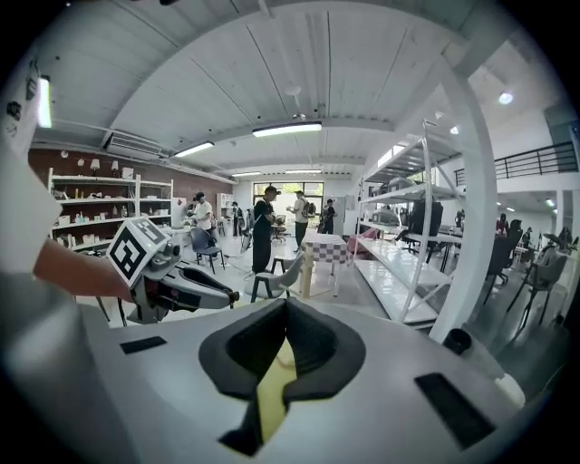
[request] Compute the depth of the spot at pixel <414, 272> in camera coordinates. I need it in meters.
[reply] Looks like 1.13m.
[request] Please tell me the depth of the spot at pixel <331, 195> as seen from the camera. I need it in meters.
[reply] Depth: 4.78m.
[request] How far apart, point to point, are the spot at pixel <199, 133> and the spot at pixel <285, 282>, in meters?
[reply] The distance is about 3.49m.
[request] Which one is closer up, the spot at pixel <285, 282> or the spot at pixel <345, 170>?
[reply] The closer one is the spot at pixel <285, 282>.
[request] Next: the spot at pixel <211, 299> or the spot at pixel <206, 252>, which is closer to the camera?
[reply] the spot at pixel <211, 299>
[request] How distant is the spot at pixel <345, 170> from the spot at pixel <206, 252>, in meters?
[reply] Around 4.76m, point to point.
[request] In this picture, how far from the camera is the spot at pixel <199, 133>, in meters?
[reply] Maybe 2.36m.
